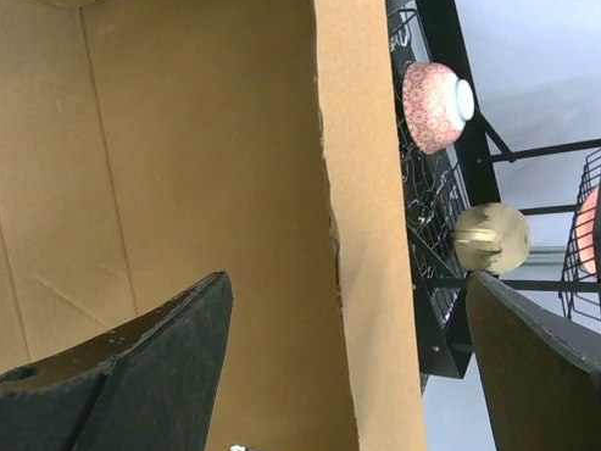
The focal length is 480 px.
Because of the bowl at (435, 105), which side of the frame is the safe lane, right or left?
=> left
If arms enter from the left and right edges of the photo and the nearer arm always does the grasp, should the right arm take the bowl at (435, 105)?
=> yes
